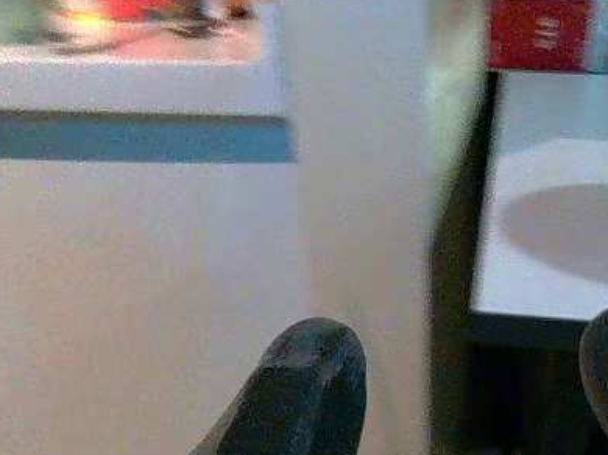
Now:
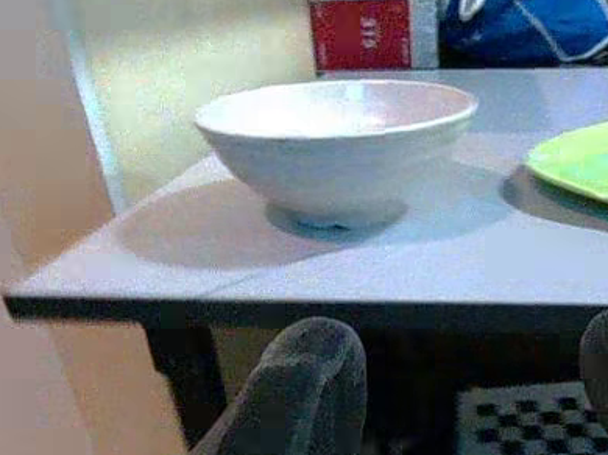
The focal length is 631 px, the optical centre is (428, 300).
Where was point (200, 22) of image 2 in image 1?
[463, 16]
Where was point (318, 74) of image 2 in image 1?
[491, 72]
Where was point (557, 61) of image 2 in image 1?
out of view
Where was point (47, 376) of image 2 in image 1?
hidden
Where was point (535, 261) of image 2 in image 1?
out of view
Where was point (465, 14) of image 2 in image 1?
out of view
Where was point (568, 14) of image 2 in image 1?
out of view
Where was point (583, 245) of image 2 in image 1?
out of view
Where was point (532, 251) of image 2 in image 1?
out of view
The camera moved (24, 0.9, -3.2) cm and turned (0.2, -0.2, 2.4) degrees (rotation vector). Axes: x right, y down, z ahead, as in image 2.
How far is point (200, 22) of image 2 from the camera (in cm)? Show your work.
In image 1: (463, 16)
Lens distortion: small
Without the rotation = (463, 16) rotated by (-0.2, 0.2, -2.4) degrees = (453, 17)
Shift in x = 453 − 200 = 253 px
Pixels from centre = 453 − 428 = 25 px
Depth = (focal length × move right − pixels from centre × move ahead) ÷ shift = (631 × 24 − 25 × (-3.2)) ÷ 253 = (15144 − (-80)) ÷ 253 = 15224 ÷ 253 = 60.2 cm
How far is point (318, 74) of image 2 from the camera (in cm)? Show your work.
In image 1: (491, 72)
Lens distortion: small
Without the rotation = (491, 72) rotated by (-0.2, 0.2, -2.4) degrees = (484, 72)
Shift in x = 484 − 318 = 166 px
Pixels from centre = 484 − 428 = 56 px
Depth = (focal length × move right − pixels from centre × move ahead) ÷ shift = (631 × 24 − 56 × (-3.2)) ÷ 166 = (15144 − (-179.2)) ÷ 166 = 15323.2 ÷ 166 = 92.3 cm
